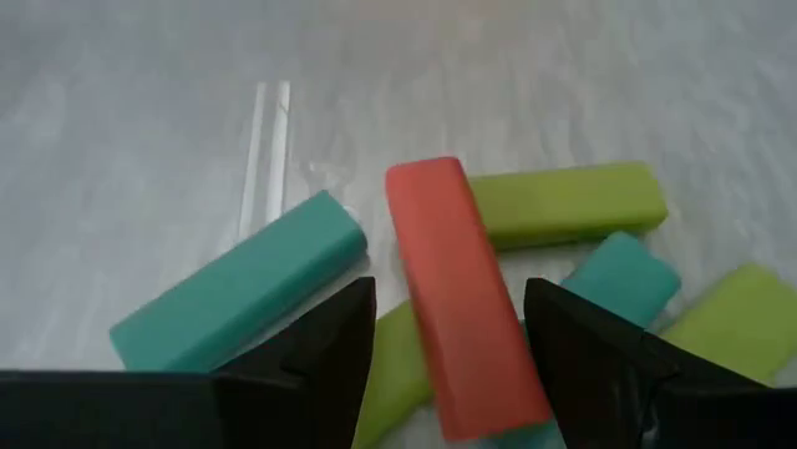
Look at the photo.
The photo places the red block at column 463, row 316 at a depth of 10 cm.
